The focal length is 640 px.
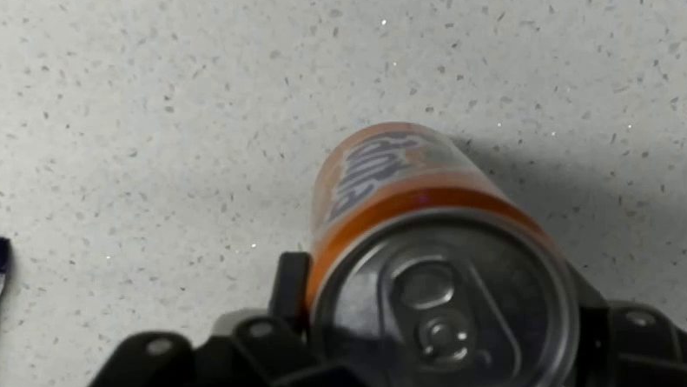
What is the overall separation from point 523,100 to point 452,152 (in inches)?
3.41

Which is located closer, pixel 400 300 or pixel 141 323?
pixel 400 300

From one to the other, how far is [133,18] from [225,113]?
0.049 meters

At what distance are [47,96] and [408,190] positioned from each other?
0.172m

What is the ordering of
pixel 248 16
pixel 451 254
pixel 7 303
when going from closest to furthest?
1. pixel 451 254
2. pixel 248 16
3. pixel 7 303

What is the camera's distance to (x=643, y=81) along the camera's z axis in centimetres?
25.5

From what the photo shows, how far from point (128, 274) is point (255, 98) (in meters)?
0.092

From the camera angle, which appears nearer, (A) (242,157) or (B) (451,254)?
(B) (451,254)

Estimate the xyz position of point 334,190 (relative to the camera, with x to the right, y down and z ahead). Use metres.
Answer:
(-0.003, -0.001, 0.169)

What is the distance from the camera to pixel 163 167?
252mm

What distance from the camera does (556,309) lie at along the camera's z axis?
0.427ft

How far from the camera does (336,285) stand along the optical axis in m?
0.130

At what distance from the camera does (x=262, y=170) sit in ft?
0.835

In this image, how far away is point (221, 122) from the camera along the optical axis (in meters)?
0.249

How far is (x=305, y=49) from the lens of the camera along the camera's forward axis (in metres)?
0.245

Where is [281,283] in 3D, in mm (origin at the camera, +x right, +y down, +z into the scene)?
(-14, 21, 144)

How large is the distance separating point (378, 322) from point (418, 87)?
5.50 inches

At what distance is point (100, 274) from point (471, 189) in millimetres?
185

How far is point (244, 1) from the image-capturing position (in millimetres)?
239

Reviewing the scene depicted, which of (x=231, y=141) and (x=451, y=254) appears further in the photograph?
(x=231, y=141)

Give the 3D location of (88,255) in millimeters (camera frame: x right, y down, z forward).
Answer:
(-107, 26, 259)

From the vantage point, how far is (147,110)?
0.247 meters

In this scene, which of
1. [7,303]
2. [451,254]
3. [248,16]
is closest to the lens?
[451,254]
